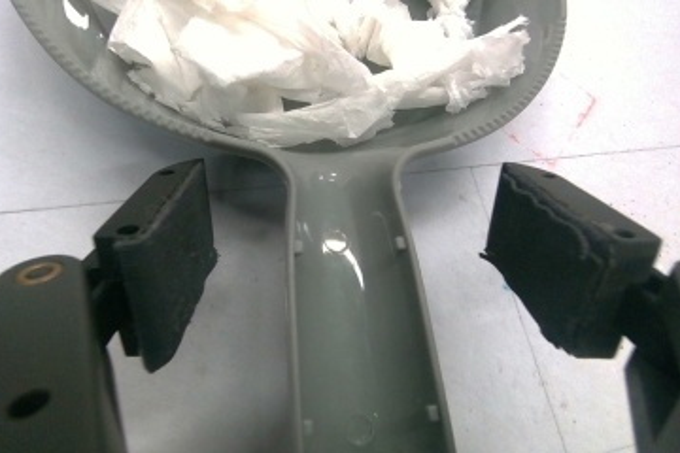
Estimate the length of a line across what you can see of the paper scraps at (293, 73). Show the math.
True size ≈ 10.5 cm
Edges: (129, 73), (522, 73)
Apparent size = 522 - 129 = 393 px
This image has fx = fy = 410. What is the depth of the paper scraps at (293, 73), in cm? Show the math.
Distance = focal length * true size / apparent size = 410 * 10.5 / 393 = 11.0 cm
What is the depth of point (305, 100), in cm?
11.2
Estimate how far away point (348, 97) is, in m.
0.108
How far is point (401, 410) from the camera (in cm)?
7.6
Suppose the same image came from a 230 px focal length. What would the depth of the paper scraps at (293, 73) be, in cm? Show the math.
Distance = focal length * true size / apparent size = 230 * 10.5 / 393 = 6.1 cm
